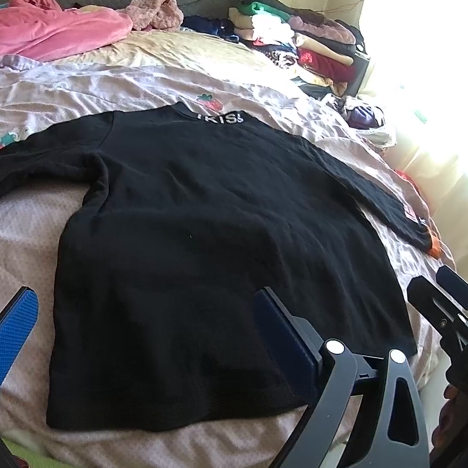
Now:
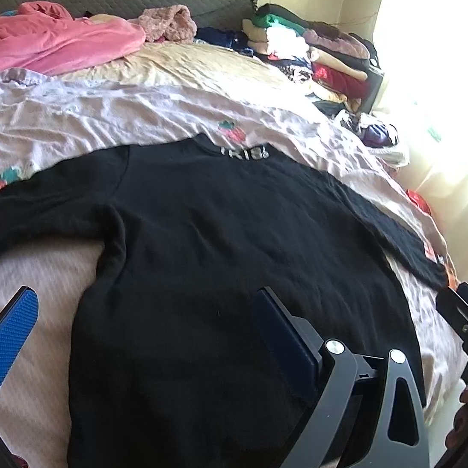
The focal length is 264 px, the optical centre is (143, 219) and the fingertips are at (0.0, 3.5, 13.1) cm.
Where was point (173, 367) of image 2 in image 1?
[150, 279]
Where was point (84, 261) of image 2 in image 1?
[72, 199]
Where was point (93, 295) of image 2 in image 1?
[78, 219]
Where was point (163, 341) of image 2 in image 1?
[140, 256]
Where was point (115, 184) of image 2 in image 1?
[100, 141]
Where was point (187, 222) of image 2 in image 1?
[163, 169]
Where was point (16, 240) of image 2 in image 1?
[13, 183]
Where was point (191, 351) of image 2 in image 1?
[167, 267]
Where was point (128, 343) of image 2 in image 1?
[107, 255]
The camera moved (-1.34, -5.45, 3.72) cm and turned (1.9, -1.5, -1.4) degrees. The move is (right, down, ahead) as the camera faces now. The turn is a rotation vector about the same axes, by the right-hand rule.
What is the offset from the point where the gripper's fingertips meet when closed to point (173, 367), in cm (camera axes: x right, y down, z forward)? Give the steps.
Match in image 1: (150, 279)
Lens distortion: too large to triangulate
Depth by eye: about 17.3 cm
Right of the camera: about 2.3 cm
Down from the camera: about 11.0 cm
From the fingertips = (right, down, depth) - fingertips = (2.3, 11.0, 17.3) - (0.0, 3.5, 13.1) = (2.3, 7.5, 4.2) cm
Is that point where the fingertips would close? no
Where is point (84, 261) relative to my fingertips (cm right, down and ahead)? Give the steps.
Match in image 1: (72, 199)
Lens distortion: small
With the camera's turn undone = (72, 199) rotated by (-1.9, 1.5, 1.4) degrees = (80, 206)
Disparity in y = 206 - 261 = -55 px
Pixels from centre = 206 - 219 = -13 px
Depth = (focal length * move down - pixels from centre * move ahead) / disparity = (264 * (-5.45) - (-13) * 3.72) / (-55) = (-1438.8 - (-48.36)) / (-55) = -1390.44 / (-55) = 25.3 cm
Right of the camera: about -5.8 cm
Down from the camera: about 4.2 cm
From the fingertips = (right, down, depth) - fingertips = (-5.8, 4.2, 25.3) - (0.0, 3.5, 13.1) = (-5.8, 0.7, 12.2) cm
Is that point where the fingertips would close? no
